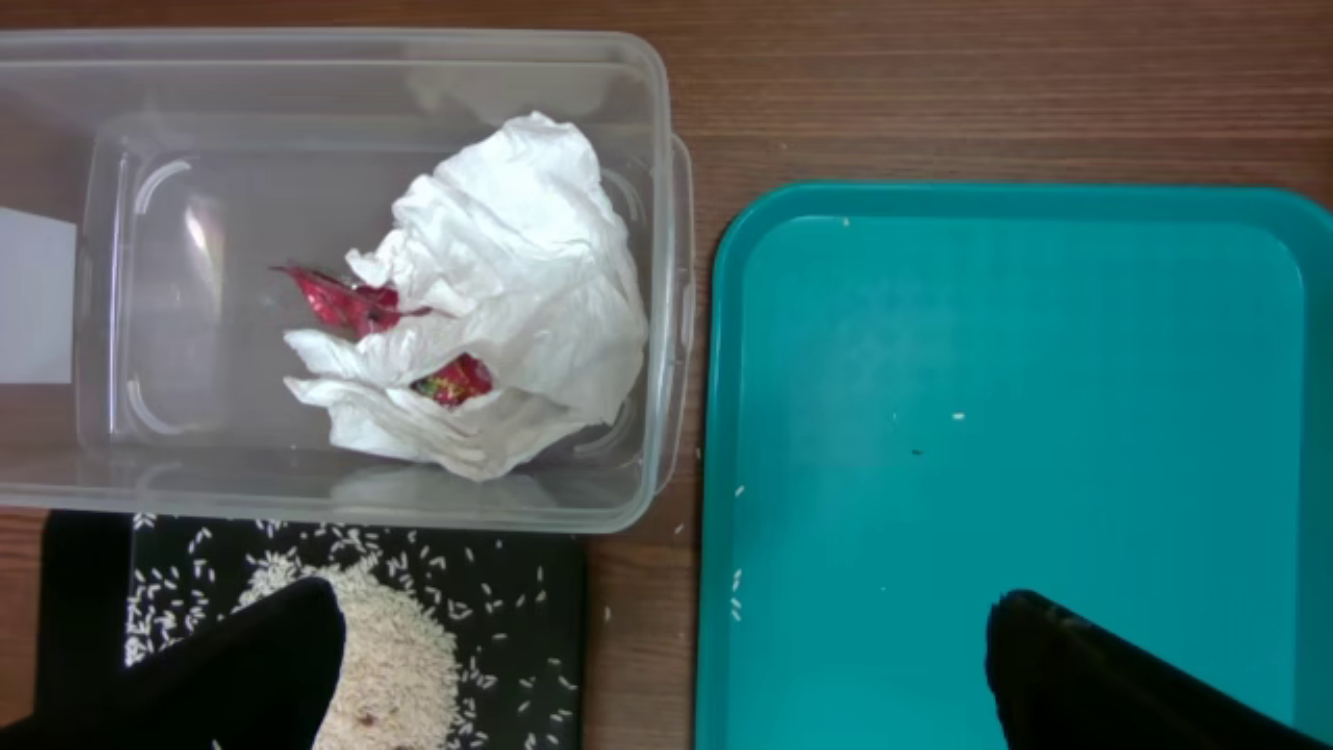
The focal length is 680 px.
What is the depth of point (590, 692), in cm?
34.9
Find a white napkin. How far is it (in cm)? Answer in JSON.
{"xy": [502, 253], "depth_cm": 32.4}
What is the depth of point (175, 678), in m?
0.065
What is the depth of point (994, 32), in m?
0.339
